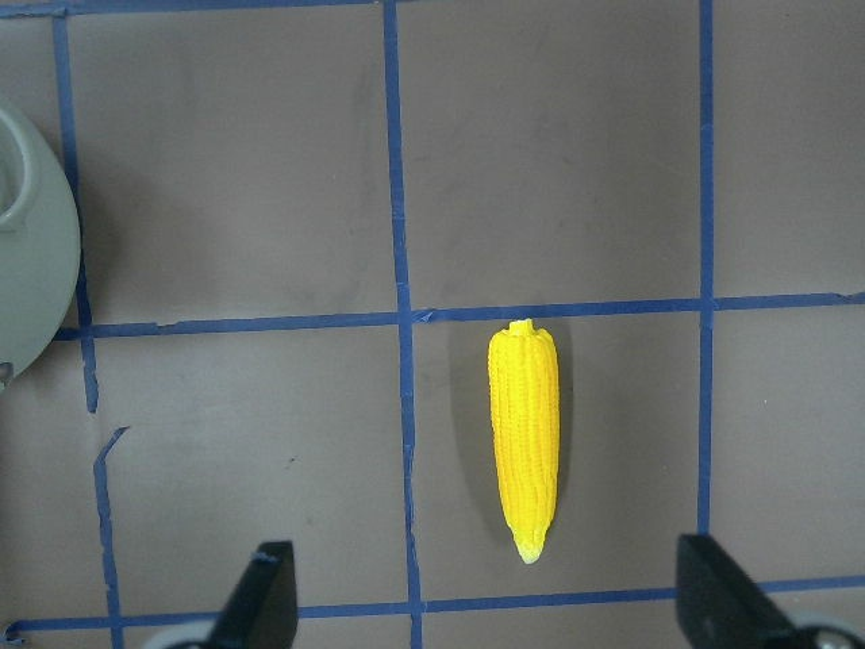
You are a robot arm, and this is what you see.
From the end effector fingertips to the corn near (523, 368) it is 29.4 centimeters.
